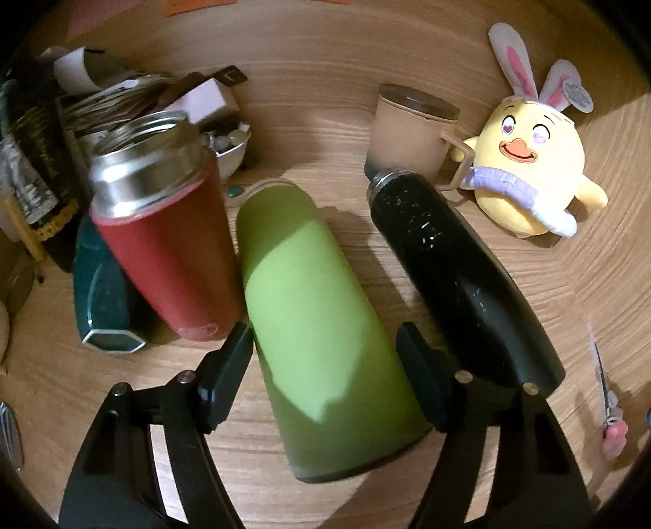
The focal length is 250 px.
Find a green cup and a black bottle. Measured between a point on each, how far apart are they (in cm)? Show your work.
Green cup: pixel (321, 309), depth ≈ 10.2 cm
Black bottle: pixel (459, 272), depth ≈ 13.5 cm
Difference across the image ≈ 8.4 cm
Depth difference = 13.5 − 10.2 = 3.3 cm
Straight-line distance = √(difference across the image² + depth difference²) = √(8.4² + 3.3²) = 9.0 cm
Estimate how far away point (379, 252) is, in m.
0.215
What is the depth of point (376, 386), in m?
0.084
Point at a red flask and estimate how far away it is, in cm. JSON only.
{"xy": [162, 243], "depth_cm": 8.0}
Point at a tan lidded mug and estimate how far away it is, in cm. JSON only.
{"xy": [407, 130], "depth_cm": 20.4}
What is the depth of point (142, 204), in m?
0.067
